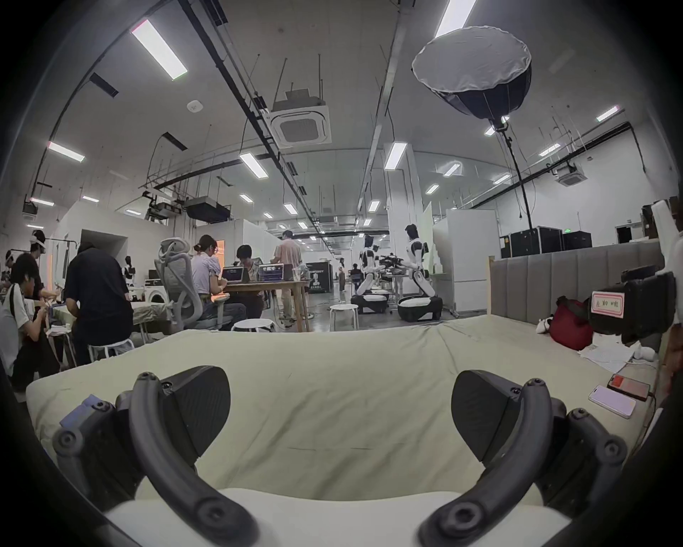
From the camera's viewpoint, is the spot at pixel (489, 277) closer in than the spot at pixel (195, 188)? Write 1 for yes and 0 for no.
Answer:
1
Next, the distance between the spot at pixel (378, 438) and the spot at pixel (489, 277).
Answer:
about 4.0 ft
In the actual world, the spot at pixel (218, 183) is how far from the spot at pixel (261, 241)?
Answer:
about 9.2 ft
Report the depth value at the spot at pixel (218, 183).
Answer:
about 19.7 ft
The spot at pixel (408, 265) or the spot at pixel (378, 438), farther from camera?
Answer:
the spot at pixel (408, 265)
Depth estimate for the spot at pixel (361, 106), please.
Answer:
about 12.7 ft
From the spot at pixel (195, 188), how far is the spot at pixel (408, 265)?
Answer:
about 24.7 ft
Where along the depth axis is the spot at pixel (261, 241), counting from the camera?
Answer:
about 24.1 ft
